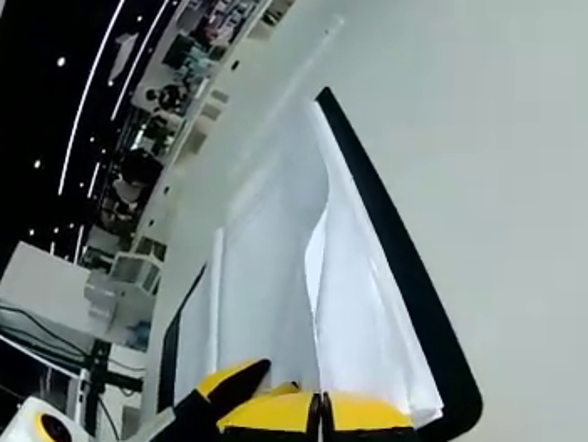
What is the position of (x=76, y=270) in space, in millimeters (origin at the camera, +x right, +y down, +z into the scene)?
(-2963, 625, 4116)

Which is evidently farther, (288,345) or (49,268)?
(49,268)

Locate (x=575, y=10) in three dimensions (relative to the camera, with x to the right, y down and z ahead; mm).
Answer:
(132, -105, 106)

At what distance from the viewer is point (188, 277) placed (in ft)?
1.850

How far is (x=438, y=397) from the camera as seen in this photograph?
0.108m

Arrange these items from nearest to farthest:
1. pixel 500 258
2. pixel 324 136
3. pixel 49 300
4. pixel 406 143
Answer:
pixel 500 258
pixel 406 143
pixel 324 136
pixel 49 300

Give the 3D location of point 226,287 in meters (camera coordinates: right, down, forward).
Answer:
(-0.064, 0.062, 0.326)

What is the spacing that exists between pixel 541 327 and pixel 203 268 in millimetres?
441

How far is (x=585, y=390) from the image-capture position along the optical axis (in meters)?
0.067

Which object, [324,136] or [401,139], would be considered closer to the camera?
[401,139]

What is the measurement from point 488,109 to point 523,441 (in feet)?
0.463

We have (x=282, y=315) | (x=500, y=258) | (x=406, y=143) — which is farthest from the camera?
(x=282, y=315)

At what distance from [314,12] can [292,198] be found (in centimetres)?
46.2

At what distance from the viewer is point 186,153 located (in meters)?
2.861

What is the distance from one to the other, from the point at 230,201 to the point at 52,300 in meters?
4.426

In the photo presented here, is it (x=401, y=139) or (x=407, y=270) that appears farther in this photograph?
(x=401, y=139)

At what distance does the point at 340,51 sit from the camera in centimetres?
35.4

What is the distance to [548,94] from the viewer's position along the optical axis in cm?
11.4

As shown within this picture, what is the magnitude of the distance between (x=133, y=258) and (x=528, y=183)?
339.5 cm

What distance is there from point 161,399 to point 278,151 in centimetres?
39.9

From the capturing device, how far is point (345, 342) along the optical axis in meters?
0.149

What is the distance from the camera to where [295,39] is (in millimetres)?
590

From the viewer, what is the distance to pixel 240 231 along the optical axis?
0.358m
